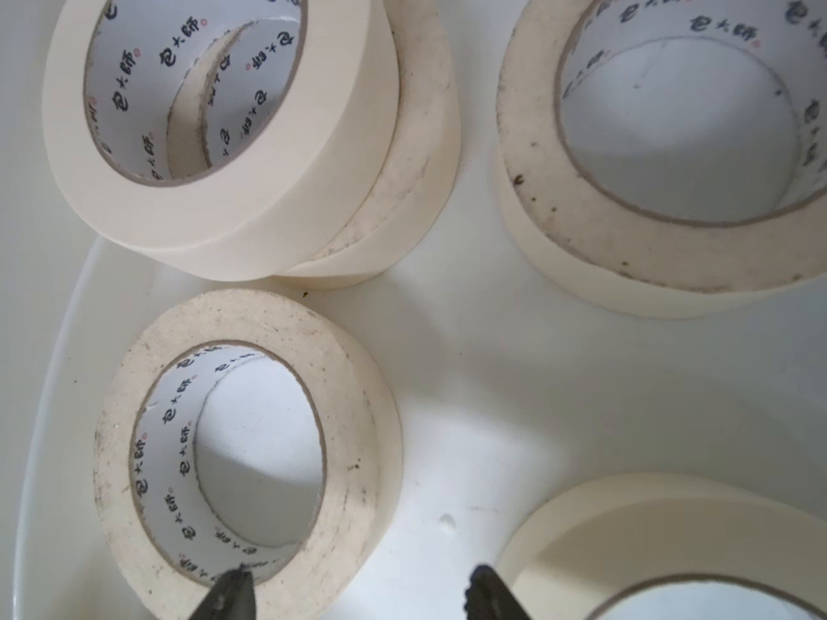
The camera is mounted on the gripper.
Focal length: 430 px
the art tape roll located at <176, 546> physical width: 4.6 in
camera depth of the art tape roll located at <176, 546>: 6.4 in
